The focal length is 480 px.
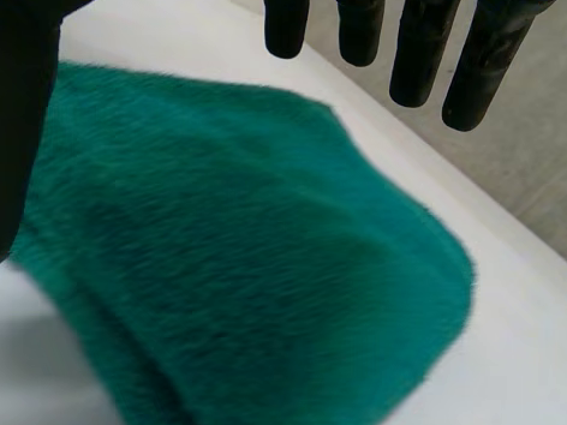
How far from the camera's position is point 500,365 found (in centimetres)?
26.9

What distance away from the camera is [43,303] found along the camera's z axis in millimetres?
144

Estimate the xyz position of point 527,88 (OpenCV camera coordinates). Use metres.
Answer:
(0.323, -0.164, 0.646)

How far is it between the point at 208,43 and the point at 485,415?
41.5 centimetres

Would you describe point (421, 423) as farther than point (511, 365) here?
No

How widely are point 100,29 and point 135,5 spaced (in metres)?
0.112

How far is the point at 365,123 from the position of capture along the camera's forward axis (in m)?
0.594

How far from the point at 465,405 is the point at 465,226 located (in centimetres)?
26.4

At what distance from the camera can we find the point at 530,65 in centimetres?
64.4

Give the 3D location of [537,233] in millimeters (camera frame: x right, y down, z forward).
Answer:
(334, 28, 632)

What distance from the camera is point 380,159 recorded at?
1.584ft

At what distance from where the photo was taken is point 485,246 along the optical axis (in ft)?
1.455

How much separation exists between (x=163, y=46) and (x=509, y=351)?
35.1 centimetres

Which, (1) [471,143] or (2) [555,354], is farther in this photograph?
(1) [471,143]

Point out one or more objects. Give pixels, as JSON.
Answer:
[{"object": "green cloth", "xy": [246, 315]}]

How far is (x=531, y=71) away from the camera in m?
0.643

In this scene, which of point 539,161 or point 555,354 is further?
point 539,161

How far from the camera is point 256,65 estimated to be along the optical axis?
0.526 m
